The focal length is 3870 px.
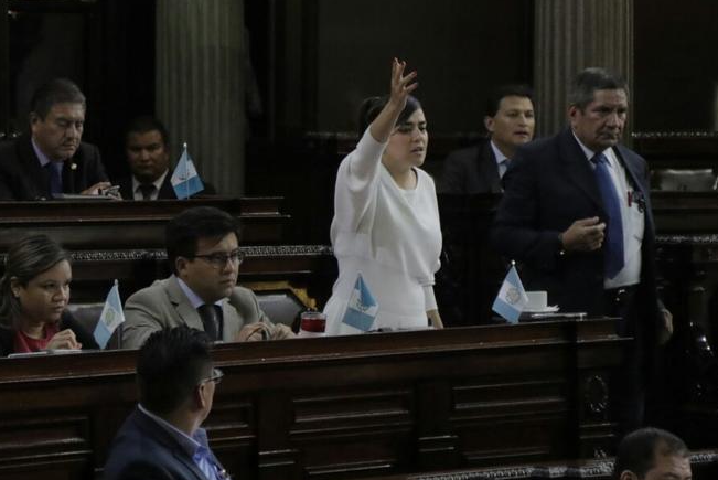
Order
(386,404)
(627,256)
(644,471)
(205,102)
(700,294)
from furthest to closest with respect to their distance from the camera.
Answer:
(205,102) → (700,294) → (627,256) → (386,404) → (644,471)

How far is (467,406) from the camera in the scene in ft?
35.1

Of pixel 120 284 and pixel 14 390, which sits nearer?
pixel 14 390

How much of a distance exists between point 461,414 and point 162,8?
803cm

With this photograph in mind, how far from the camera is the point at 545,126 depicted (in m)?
18.2

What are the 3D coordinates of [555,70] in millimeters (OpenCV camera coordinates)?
(919, -795, 18102)

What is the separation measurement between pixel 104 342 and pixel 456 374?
114cm

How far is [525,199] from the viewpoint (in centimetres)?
1236

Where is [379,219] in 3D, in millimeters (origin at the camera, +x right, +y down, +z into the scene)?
(60, -60, 11157)

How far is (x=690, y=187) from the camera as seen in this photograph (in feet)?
68.1

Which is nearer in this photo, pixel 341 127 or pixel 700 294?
pixel 700 294

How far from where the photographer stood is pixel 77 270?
518 inches

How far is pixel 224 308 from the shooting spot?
10489 mm

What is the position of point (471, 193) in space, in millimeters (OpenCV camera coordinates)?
(456, -188, 15692)

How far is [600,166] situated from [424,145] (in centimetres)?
128

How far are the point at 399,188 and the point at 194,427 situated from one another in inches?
132

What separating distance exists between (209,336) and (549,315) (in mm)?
1573

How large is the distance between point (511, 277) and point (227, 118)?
7146mm

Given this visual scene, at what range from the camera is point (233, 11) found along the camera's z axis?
18591 millimetres

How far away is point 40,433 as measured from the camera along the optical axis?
358 inches

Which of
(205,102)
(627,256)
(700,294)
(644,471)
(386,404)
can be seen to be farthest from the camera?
(205,102)

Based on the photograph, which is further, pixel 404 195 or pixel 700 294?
pixel 700 294

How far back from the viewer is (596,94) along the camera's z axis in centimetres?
1215
